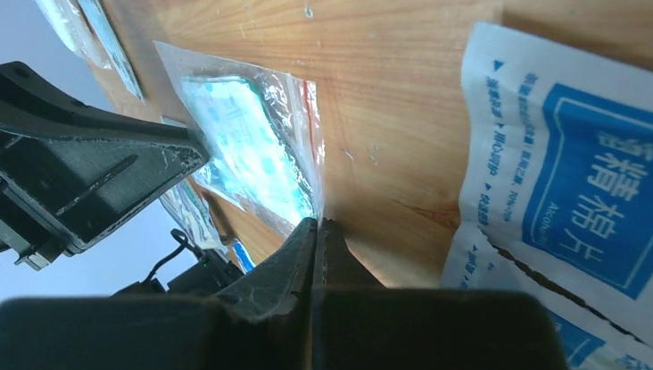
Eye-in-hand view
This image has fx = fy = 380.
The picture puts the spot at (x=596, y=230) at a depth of 0.060 metres.
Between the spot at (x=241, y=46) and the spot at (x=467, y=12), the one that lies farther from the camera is the spot at (x=241, y=46).
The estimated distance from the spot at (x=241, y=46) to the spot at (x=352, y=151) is 0.056 metres.
